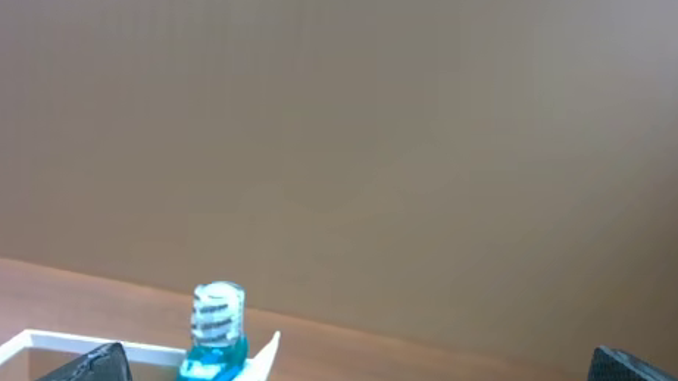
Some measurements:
**Question:** Is the spot at (462, 24) nearer to the camera than the spot at (102, 0), or the other way round?
**Answer:** The spot at (462, 24)

**Question:** Between the spot at (47, 97) and the spot at (414, 11), how far is it in metres?
**Answer:** 0.515 meters

**Question:** Between the spot at (47, 97) and the spot at (414, 11), what's closest to the camera?
**Answer:** The spot at (414, 11)

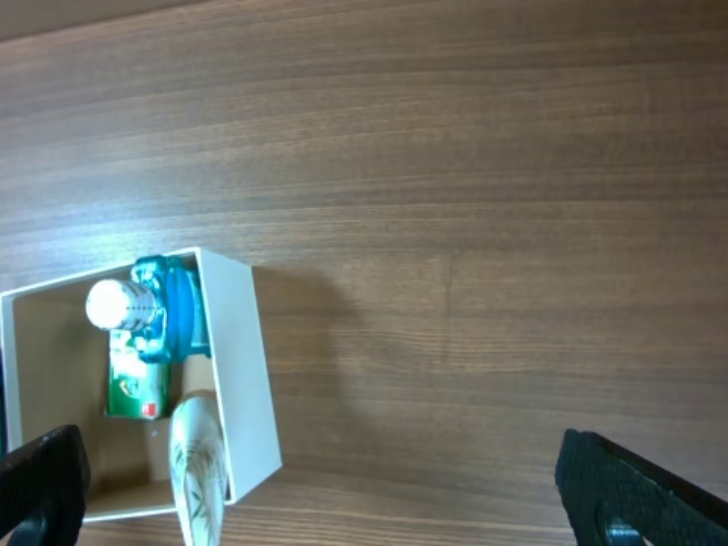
**Question:** Is the spot at (205, 483) nearer to the camera than the spot at (519, 281), or the other way round?
**Answer:** The spot at (205, 483)

**Question:** Between the spot at (185, 476) and the spot at (207, 229), how far is it in metres?
**Answer:** 0.252 meters

**Question:** Between the spot at (207, 229) and the spot at (185, 476), what's closest to the camera?
**Answer:** The spot at (185, 476)

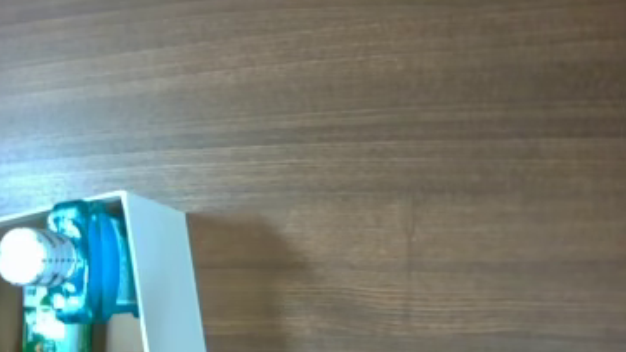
**Question:** Is the spot at (169, 47) nearer to the camera than the spot at (554, 217), or the other way round?
**Answer:** The spot at (554, 217)

**Question:** Between the spot at (380, 87) and the spot at (554, 217), how far is it in metres?
**Answer:** 0.162 meters

**Question:** Between the spot at (99, 306) and the spot at (54, 130), what's closest to the camera?
**Answer:** The spot at (99, 306)

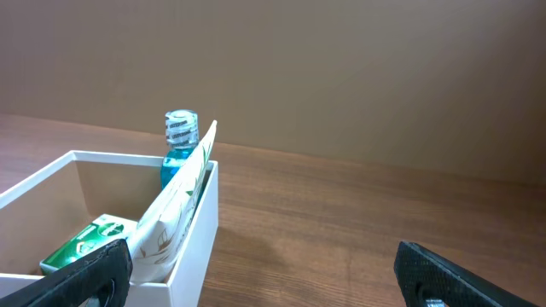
**Question:** Is the spot at (235, 241) nearer to the camera than the spot at (305, 29), or the other way round?
**Answer:** The spot at (235, 241)

**Question:** Between the spot at (235, 241) and the spot at (54, 167), how far is it in metres?
**Answer:** 0.233 meters

**Question:** Between the spot at (73, 165) and the spot at (315, 189), what's closest to the camera?
**Answer:** The spot at (73, 165)

